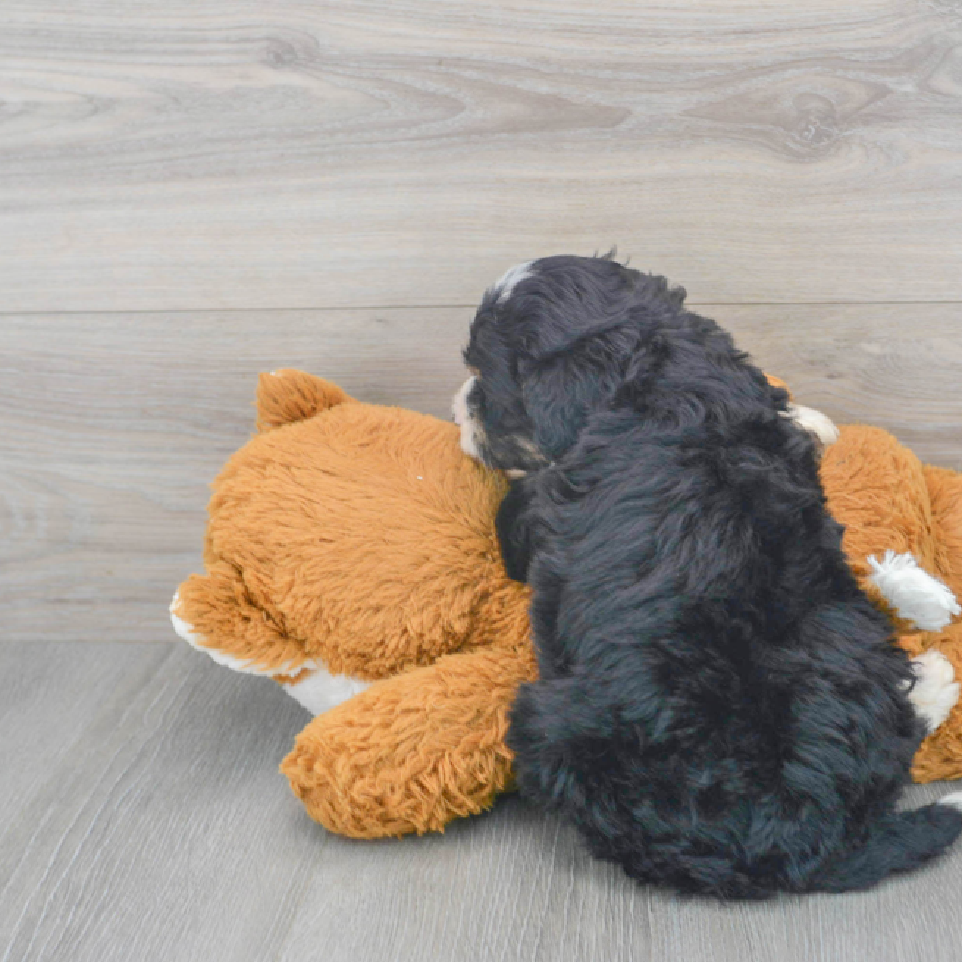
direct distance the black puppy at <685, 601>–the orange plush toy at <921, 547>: 16.5 cm
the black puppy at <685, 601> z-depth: 60.8 cm
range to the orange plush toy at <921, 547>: 71.9 cm
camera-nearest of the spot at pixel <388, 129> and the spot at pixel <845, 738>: the spot at pixel <845, 738>
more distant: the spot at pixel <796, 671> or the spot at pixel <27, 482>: the spot at pixel <27, 482>
